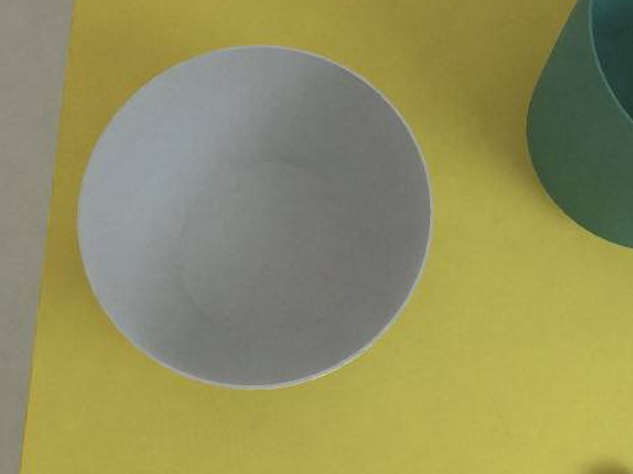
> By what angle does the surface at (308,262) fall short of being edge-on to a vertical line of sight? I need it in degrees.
90
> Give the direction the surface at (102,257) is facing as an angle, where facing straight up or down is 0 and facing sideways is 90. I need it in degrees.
82
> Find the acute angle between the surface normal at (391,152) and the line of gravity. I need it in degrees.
77
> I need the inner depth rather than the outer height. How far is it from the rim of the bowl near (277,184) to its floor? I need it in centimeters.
10.1
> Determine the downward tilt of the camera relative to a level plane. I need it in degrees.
77
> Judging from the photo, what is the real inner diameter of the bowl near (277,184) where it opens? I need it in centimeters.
19.4
